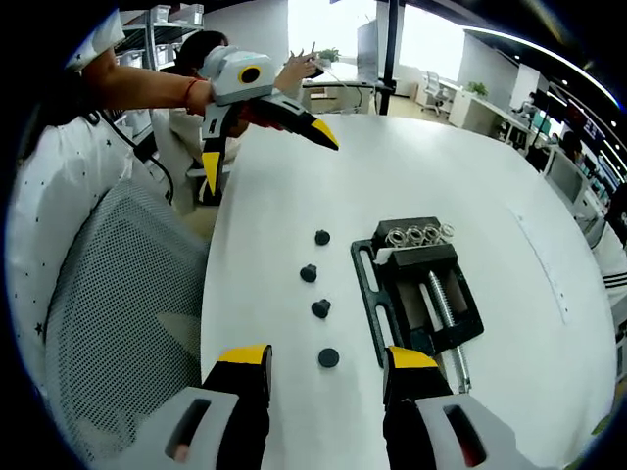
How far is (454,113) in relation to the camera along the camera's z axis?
8.659 feet

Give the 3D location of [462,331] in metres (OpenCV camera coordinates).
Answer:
(0.129, 0.076, 0.149)

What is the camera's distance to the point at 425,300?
0.207m

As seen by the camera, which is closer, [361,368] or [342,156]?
[361,368]

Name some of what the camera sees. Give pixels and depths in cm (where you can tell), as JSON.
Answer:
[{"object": "vise", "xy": [417, 283], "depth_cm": 20.3}, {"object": "white shirt", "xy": [59, 166]}, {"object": "mesh chair", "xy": [107, 305]}]

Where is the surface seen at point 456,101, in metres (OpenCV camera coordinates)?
(2.410, -2.681, 2.467)

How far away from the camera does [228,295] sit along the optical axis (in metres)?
0.216

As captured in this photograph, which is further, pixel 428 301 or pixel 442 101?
pixel 442 101

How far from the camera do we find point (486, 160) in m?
0.458

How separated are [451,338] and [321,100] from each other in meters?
3.433

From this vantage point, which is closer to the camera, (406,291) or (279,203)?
(406,291)

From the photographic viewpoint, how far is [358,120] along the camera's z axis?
0.521 m

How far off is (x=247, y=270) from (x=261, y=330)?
7.5 cm

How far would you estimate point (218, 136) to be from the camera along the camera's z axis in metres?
0.190

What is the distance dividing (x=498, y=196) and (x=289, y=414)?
55.9 centimetres

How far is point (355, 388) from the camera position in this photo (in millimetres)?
163

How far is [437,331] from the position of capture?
16.6 centimetres

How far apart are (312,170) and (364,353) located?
0.988ft
